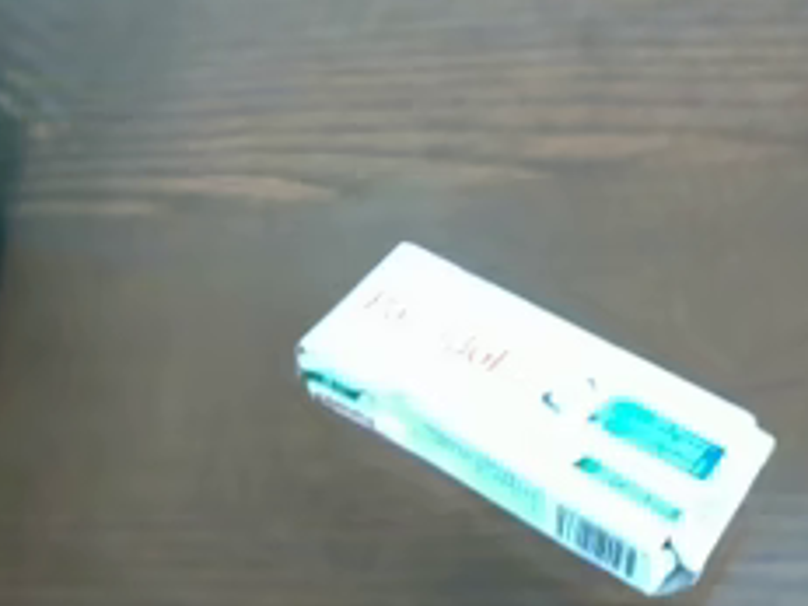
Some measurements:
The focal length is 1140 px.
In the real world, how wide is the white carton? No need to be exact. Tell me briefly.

A grasp on the white carton requires a jaw opening of about 5 cm.

